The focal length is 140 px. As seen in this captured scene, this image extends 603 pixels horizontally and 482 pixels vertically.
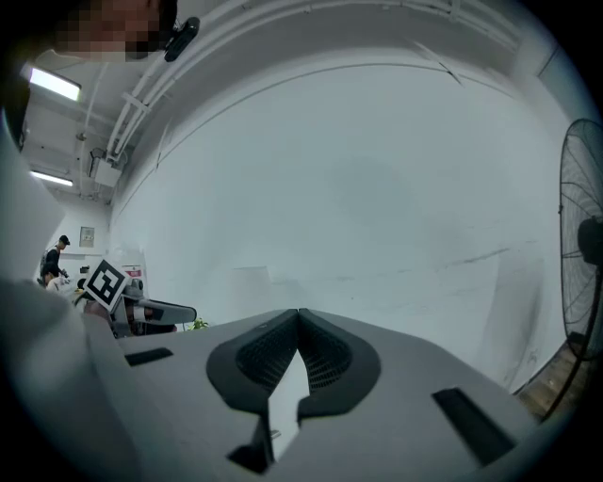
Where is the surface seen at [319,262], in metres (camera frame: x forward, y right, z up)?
(0.467, 0.063, -0.080)

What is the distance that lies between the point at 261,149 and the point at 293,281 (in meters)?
0.610

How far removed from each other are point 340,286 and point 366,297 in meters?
0.091

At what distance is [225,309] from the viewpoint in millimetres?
563

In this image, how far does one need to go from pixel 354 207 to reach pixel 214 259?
64.3cm

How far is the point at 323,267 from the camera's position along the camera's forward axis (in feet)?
1.513

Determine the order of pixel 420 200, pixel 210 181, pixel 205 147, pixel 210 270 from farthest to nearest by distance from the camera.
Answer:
pixel 205 147 > pixel 210 181 > pixel 210 270 > pixel 420 200

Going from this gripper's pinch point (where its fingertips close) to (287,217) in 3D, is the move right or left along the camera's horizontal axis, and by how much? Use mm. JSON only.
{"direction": "left", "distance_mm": 41}

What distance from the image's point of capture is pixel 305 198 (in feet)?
1.665

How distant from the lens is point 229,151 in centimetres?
67.3

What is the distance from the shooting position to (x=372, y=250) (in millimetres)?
422

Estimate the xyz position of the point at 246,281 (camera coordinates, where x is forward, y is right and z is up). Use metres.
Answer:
(0.384, -0.156, -0.123)

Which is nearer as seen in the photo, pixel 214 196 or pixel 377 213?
pixel 377 213

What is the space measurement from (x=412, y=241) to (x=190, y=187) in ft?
3.820

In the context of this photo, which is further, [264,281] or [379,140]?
[379,140]

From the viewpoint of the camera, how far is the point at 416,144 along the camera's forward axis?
0.402 m

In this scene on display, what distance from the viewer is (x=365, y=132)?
46.7cm

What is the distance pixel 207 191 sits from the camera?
2.240 ft

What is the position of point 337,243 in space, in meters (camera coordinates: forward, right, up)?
(0.457, 0.121, -0.017)

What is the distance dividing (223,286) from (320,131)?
2.643 feet

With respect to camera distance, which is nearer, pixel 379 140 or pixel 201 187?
pixel 379 140

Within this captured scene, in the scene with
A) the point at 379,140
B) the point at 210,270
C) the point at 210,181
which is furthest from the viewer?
the point at 210,181

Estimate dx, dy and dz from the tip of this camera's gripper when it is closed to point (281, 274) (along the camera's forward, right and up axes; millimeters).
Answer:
(396, -64, -78)

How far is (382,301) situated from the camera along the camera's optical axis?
0.393 m

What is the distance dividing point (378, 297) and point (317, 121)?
744mm

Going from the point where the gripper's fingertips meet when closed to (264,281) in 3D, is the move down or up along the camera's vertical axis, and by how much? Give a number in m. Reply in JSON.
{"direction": "down", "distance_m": 0.074}

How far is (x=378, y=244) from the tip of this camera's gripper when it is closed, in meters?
0.404
